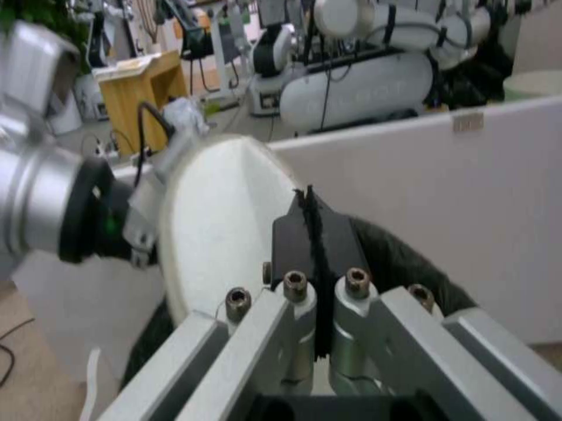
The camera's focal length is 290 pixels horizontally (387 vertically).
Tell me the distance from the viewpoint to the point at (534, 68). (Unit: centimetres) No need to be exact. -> 133
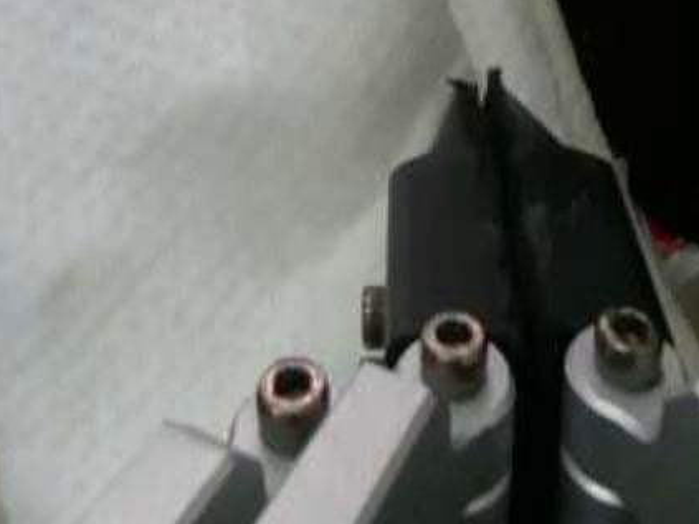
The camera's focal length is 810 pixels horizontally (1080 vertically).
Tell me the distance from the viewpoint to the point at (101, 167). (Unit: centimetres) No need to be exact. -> 13
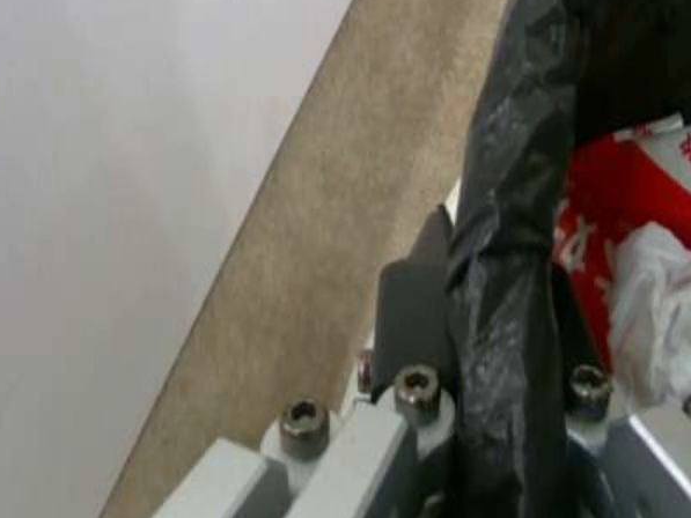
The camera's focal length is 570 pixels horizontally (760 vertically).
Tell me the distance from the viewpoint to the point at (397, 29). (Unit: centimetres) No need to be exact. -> 68
